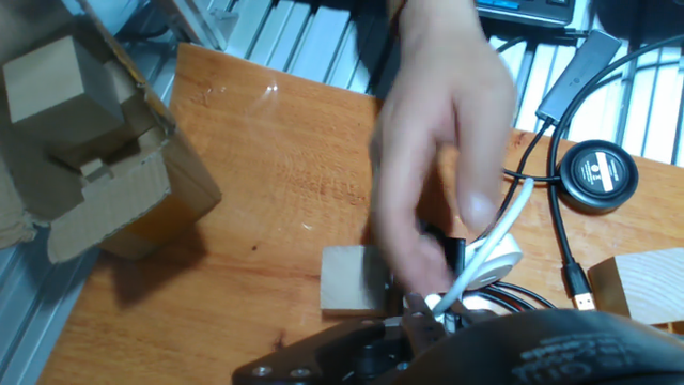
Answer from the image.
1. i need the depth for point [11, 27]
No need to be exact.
Around 15 inches
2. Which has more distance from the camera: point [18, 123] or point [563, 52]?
Point [563, 52]
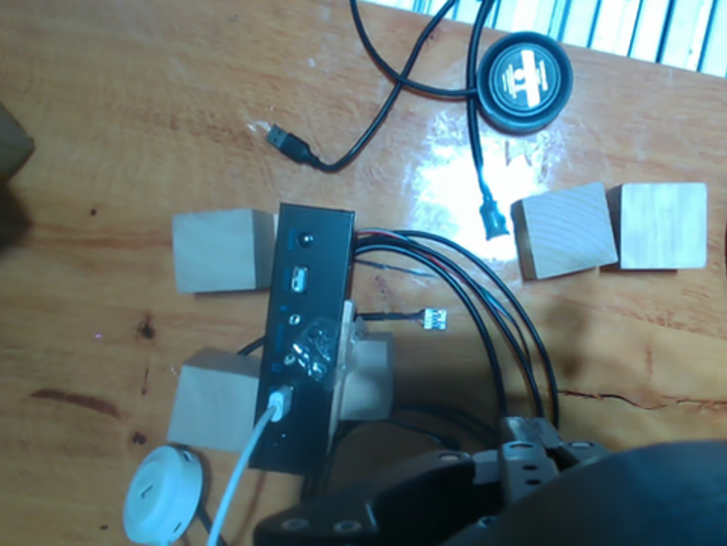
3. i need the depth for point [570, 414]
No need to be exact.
Around 18 inches
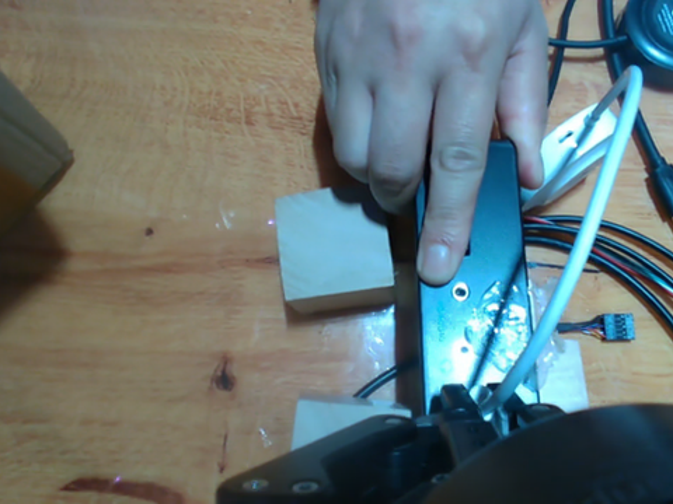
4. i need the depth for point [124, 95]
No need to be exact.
Around 14 inches
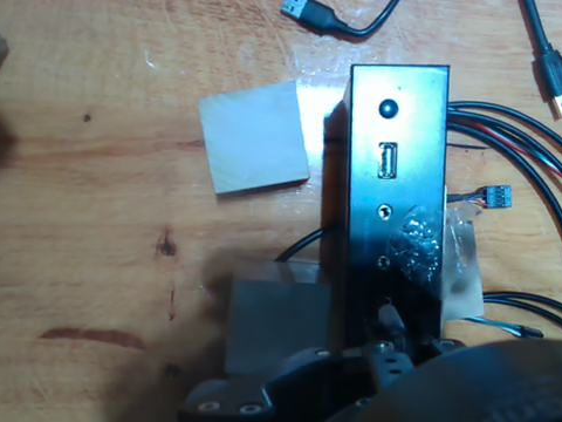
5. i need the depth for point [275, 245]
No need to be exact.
Around 12 inches
